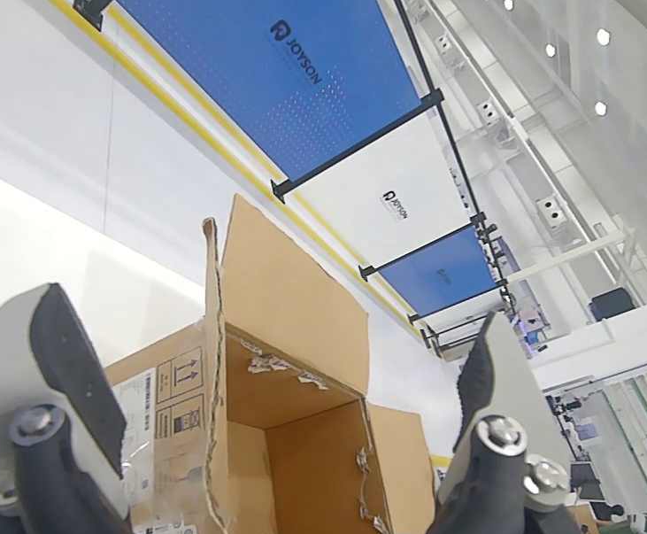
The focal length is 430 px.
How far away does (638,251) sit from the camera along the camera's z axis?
24.210 feet

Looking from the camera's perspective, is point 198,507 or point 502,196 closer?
point 198,507

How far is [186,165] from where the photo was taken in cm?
202.2

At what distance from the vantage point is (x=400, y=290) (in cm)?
442.3

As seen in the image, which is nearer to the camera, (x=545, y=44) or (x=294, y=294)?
(x=294, y=294)

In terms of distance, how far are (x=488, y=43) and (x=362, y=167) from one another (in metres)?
7.92

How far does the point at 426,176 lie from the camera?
3.08m

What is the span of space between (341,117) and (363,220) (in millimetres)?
1005

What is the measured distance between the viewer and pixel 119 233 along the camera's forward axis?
139.9cm

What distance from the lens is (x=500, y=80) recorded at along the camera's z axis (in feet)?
28.88

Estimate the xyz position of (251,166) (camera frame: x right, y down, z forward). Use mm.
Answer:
(-449, -629, 2674)

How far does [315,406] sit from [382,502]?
0.14 meters

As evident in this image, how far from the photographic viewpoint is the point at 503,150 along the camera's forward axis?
8.30m

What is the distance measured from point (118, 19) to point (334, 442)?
2.19 metres

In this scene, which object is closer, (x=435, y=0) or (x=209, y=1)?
(x=209, y=1)

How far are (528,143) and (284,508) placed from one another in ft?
29.79

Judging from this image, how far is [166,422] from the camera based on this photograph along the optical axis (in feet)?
0.92

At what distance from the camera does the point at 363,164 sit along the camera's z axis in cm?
286.0

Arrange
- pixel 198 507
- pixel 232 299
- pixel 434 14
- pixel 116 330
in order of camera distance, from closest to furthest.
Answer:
pixel 198 507
pixel 232 299
pixel 116 330
pixel 434 14

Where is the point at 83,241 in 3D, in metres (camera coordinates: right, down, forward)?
(-0.269, -0.030, 0.450)

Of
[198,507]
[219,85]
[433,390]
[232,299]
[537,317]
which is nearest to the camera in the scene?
[198,507]

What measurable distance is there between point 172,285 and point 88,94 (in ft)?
4.63

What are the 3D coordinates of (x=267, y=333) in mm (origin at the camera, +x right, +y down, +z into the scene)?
(-51, 62, 389)
